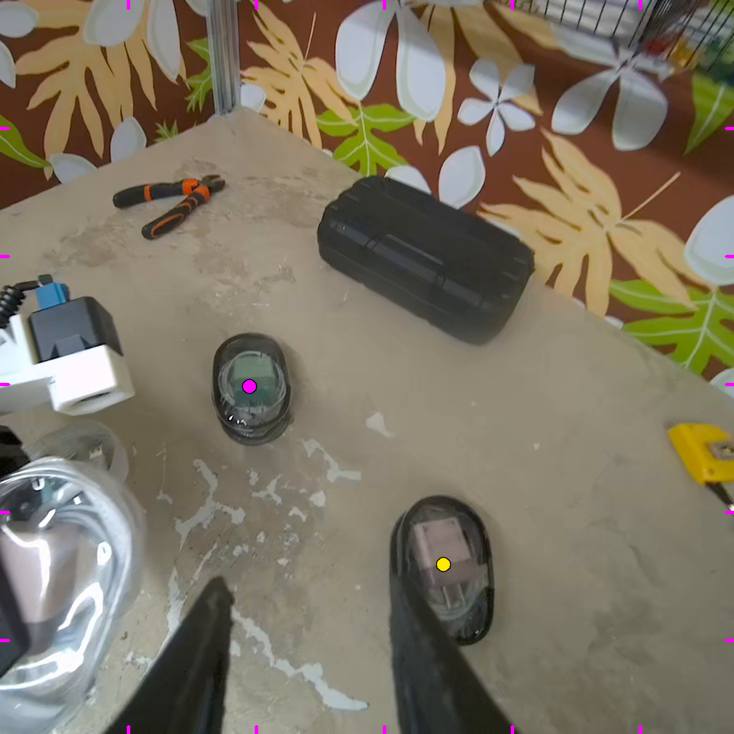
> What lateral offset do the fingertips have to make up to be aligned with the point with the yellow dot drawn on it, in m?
right 0.106
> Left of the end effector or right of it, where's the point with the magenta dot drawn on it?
left
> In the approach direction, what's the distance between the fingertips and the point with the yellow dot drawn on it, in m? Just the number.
0.164
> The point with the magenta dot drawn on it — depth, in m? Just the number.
0.400
